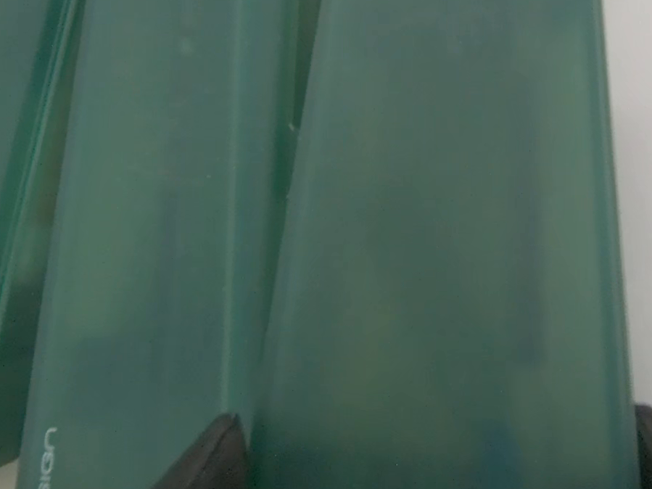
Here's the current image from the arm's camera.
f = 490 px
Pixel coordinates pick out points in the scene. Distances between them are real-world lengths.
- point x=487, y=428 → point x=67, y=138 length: 5.6 in
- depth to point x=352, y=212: 4.0 in
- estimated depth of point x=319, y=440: 3.8 in
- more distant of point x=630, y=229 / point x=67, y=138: Point x=67, y=138
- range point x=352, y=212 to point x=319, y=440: 1.5 in
